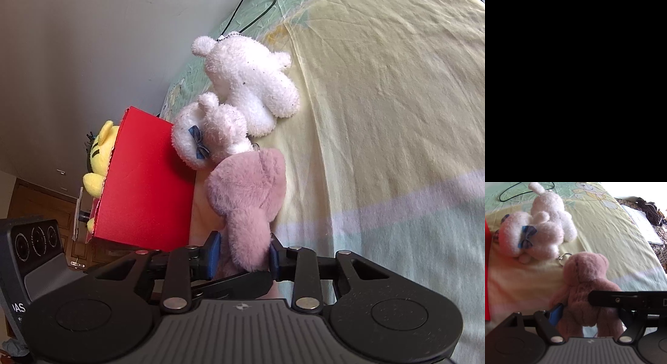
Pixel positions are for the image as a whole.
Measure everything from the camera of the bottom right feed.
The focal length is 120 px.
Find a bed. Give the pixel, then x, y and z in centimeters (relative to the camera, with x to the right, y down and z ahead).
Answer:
(612,238), at (8.7, -8.6, 27.0)

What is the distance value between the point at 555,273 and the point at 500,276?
107 millimetres

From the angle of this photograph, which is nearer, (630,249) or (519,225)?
(519,225)

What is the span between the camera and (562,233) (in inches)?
7.22

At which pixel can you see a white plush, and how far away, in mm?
[551, 211], 202 mm

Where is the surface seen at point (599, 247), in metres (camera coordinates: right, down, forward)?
(0.052, -0.057, 0.250)

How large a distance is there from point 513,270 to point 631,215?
2.074ft

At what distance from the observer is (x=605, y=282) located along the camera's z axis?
0.14 m

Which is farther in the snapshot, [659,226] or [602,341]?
[659,226]

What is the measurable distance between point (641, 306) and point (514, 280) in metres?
0.19

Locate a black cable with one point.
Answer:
[518, 195]

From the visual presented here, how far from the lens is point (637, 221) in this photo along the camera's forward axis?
532 millimetres

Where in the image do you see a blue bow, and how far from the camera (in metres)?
[525,238], 0.170 metres

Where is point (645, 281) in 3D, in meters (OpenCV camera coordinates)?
(0.154, 0.019, 0.228)

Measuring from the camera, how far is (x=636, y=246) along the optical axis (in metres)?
0.27

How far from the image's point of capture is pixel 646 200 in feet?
2.26

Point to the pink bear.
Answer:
(586, 291)

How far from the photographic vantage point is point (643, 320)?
7.3 cm

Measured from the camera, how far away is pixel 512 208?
0.27 meters

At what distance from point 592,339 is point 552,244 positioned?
0.16 m

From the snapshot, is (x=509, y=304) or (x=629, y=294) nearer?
(x=629, y=294)

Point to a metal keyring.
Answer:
(563, 259)

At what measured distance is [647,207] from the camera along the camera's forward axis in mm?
612
